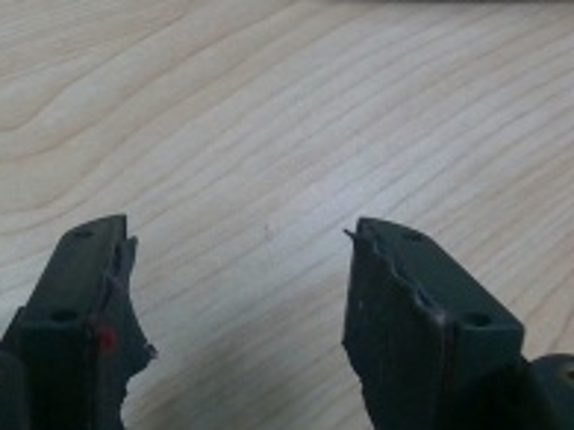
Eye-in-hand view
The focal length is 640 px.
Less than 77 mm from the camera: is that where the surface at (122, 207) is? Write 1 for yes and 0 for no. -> 0
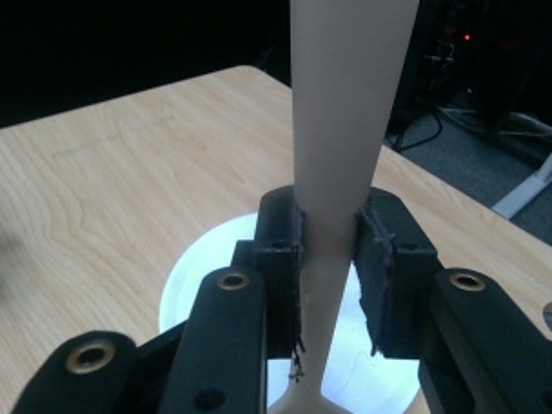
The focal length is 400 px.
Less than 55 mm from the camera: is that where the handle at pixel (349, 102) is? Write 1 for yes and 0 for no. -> 0
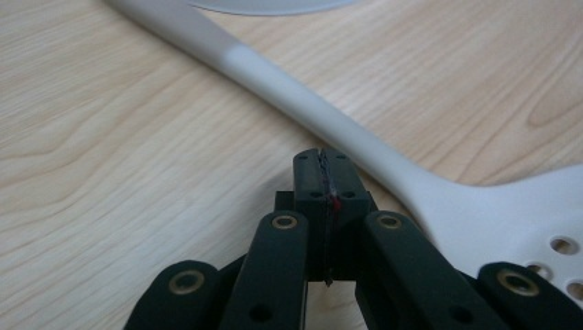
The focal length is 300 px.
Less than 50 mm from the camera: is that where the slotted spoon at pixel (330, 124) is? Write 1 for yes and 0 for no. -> 0
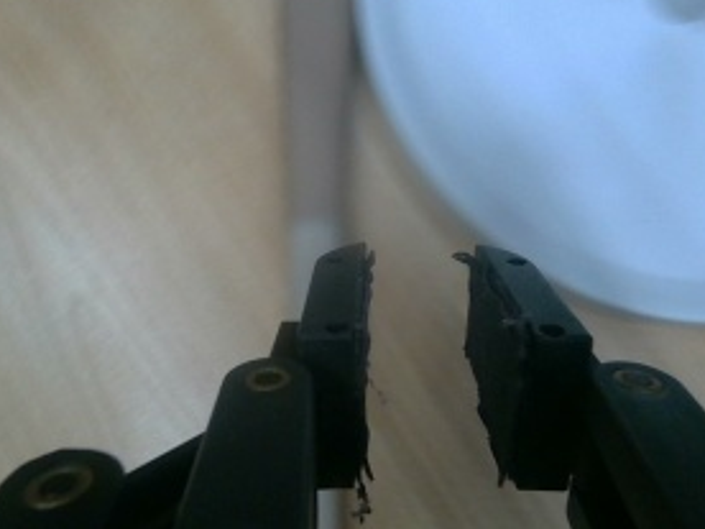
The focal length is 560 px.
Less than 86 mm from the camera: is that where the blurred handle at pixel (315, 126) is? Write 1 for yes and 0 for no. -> 0
